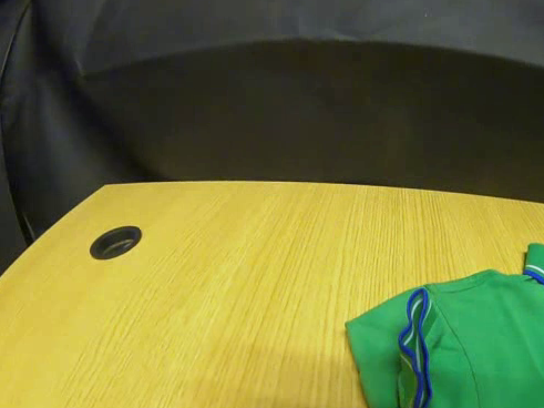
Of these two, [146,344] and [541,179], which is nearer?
[146,344]

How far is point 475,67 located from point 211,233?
0.28 m

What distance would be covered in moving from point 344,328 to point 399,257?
0.276ft

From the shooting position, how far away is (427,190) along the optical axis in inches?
13.26

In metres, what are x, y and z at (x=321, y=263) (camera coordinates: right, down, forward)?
(0.036, 0.048, 0.250)

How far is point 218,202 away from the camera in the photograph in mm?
357

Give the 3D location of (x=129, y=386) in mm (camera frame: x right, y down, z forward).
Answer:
(-97, 107, 174)

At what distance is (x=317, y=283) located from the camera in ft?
0.76

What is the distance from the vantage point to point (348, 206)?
319mm

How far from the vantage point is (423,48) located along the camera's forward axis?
26.2 centimetres

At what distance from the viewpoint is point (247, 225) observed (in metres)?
0.31

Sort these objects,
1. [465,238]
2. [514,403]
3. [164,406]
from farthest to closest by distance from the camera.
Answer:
[465,238] > [164,406] > [514,403]

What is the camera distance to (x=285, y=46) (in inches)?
11.71

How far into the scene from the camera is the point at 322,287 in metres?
0.23

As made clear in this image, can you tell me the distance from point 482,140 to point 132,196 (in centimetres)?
38.0

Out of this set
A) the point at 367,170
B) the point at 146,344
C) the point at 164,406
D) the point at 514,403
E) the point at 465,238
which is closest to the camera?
the point at 514,403

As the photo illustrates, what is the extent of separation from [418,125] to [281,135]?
0.425ft

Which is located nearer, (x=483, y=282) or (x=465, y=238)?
(x=483, y=282)

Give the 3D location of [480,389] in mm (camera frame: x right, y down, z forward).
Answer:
(98, 105, 129)

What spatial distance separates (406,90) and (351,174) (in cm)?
11.0

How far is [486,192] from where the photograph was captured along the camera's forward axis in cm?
31.7

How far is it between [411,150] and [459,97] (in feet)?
0.25

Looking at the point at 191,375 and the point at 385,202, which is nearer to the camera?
the point at 191,375
